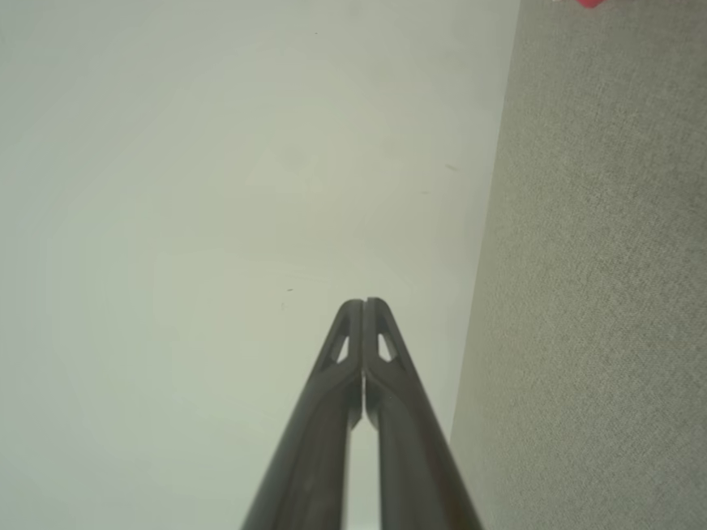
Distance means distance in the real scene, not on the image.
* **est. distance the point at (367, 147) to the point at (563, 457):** 41.4 cm
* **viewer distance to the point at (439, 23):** 45.3 cm
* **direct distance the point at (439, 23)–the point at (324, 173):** 21.6 cm
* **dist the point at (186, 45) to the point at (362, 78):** 20.0 cm
